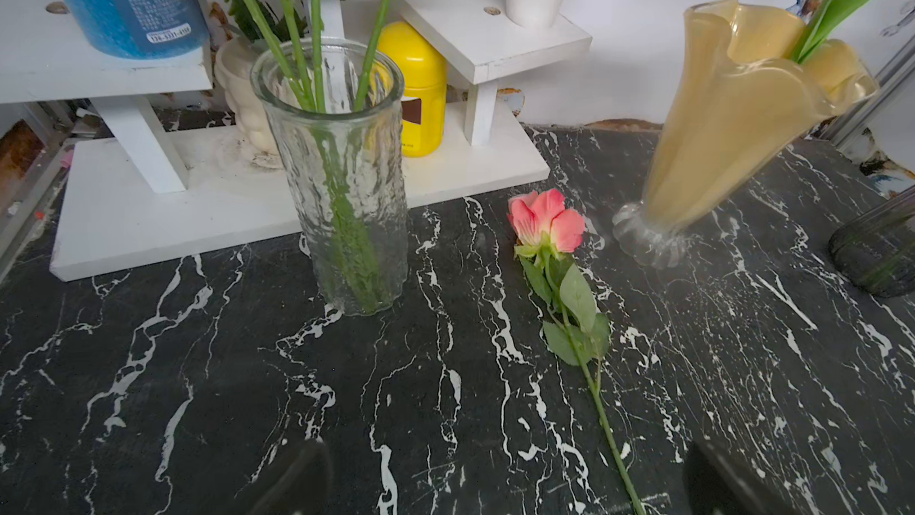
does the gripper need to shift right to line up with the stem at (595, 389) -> yes
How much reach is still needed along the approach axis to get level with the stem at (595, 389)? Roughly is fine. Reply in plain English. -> The forward offset of the stem at (595, 389) from the gripper's fingertips along the gripper's axis is 18 cm.
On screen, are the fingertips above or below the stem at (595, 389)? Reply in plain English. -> In the 2D image, the fingertips are below the stem at (595, 389).
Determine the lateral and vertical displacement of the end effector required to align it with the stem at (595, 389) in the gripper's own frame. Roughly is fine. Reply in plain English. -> To center the stem at (595, 389) on the tool axis, the gripper moves 7 cm to the right and 16 cm down.
